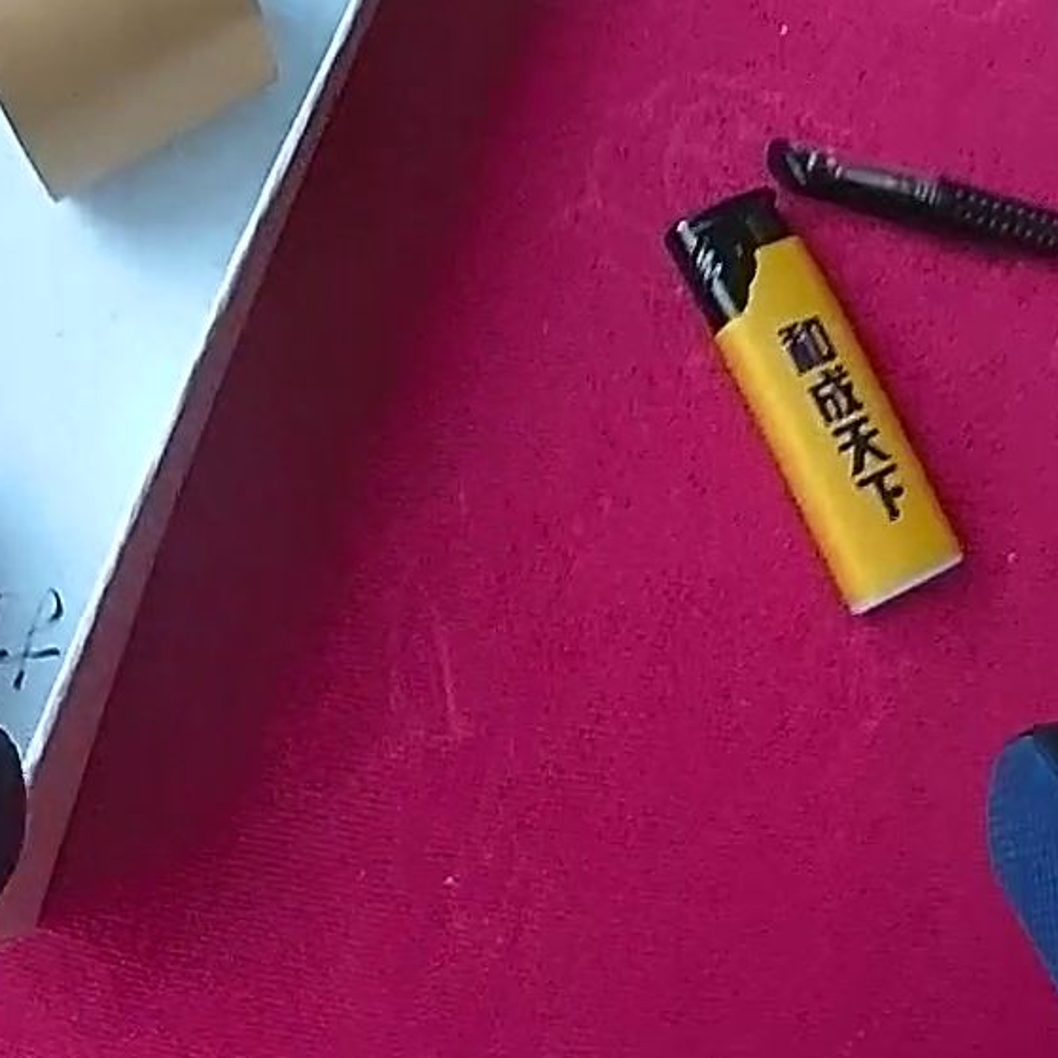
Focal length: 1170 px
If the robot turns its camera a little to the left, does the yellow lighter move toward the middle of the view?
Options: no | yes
no

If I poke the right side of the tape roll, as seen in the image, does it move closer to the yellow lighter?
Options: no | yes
no

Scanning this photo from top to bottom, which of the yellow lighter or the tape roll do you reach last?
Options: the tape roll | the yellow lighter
the yellow lighter

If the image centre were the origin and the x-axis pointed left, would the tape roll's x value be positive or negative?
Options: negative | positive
positive

